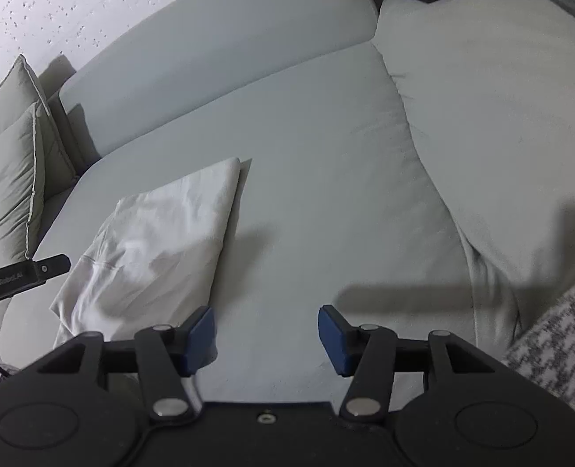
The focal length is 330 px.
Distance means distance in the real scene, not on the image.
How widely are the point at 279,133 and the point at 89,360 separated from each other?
0.400m

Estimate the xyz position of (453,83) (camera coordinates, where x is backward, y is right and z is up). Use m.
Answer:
(-0.298, 0.183, 0.163)

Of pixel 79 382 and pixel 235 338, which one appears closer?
pixel 79 382

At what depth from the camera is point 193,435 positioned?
4.8 centimetres

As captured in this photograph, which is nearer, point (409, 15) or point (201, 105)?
point (409, 15)

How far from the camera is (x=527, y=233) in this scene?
18.8 cm

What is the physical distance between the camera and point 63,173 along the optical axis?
77.8 centimetres

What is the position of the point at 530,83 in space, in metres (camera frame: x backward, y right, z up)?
(-0.199, 0.208, 0.126)

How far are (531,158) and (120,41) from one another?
0.828 metres

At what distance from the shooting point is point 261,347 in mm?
242

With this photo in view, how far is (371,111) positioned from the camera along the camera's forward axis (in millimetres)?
379

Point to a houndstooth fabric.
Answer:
[571, 354]

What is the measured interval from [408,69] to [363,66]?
98 mm

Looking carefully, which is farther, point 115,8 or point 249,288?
point 115,8

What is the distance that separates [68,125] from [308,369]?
3.100ft

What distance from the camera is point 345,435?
0.050 meters

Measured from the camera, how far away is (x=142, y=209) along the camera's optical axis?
1.384 feet

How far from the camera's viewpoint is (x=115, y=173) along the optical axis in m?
0.627
